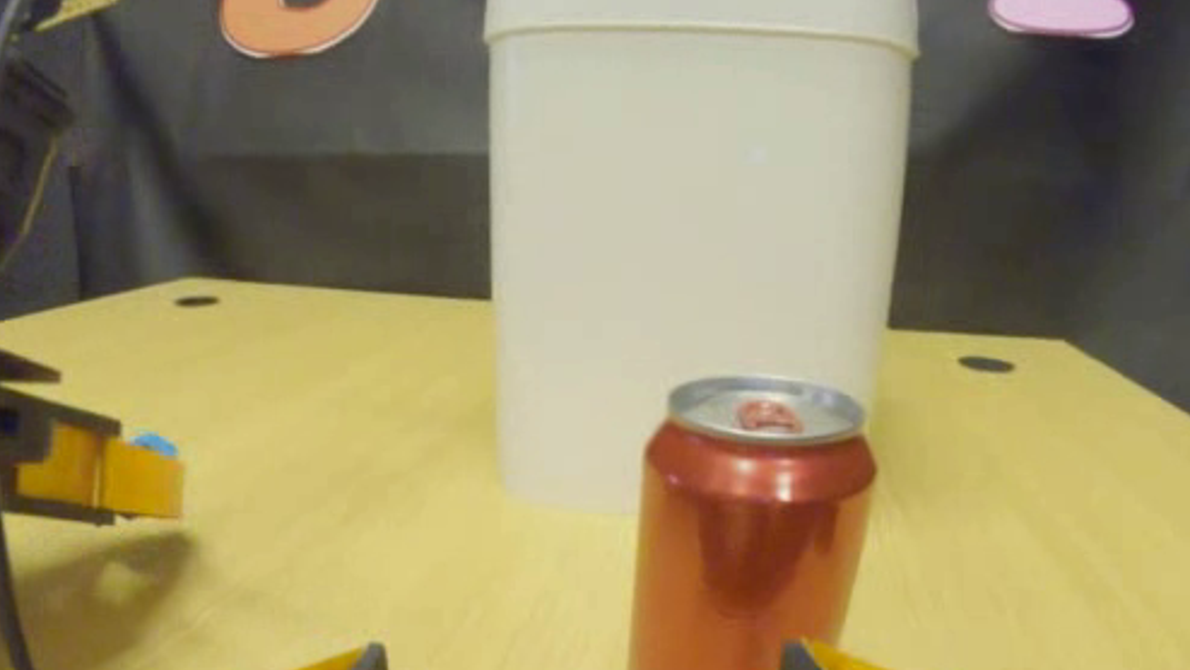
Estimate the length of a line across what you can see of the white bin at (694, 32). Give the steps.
Real size ≈ 18.1 cm
Opposite edges: (492, 156), (902, 156)
Size in the image = 902 − 492 = 410 px
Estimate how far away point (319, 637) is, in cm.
24.6
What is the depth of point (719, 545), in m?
0.182
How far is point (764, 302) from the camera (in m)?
0.329
